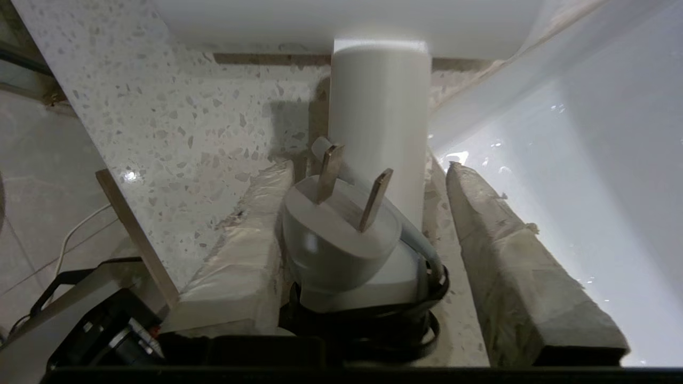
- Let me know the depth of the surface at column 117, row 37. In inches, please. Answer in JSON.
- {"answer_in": 6.3}
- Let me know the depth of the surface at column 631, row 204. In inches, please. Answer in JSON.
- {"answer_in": 10.2}
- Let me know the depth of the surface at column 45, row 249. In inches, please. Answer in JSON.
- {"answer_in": 39.0}
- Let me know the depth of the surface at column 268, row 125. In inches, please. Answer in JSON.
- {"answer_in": 5.9}
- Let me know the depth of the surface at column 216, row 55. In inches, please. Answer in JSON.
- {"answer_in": 6.1}
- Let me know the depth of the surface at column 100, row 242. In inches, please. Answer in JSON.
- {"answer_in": 39.0}
